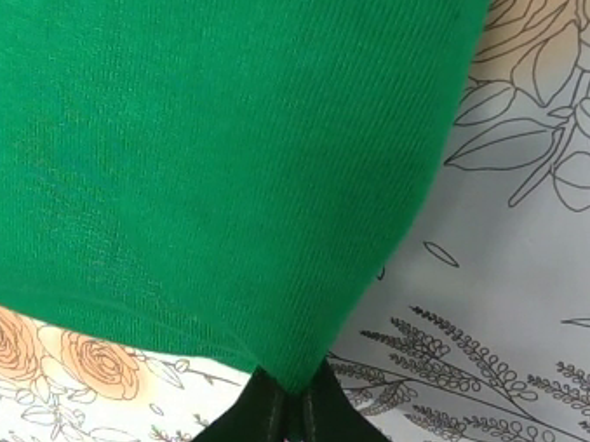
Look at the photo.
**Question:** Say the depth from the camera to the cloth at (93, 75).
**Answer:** 12.7cm from the camera.

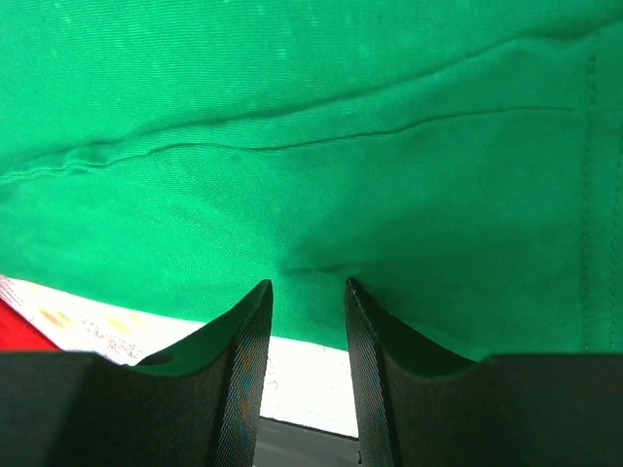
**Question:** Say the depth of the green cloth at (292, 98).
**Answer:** 10.8cm from the camera.

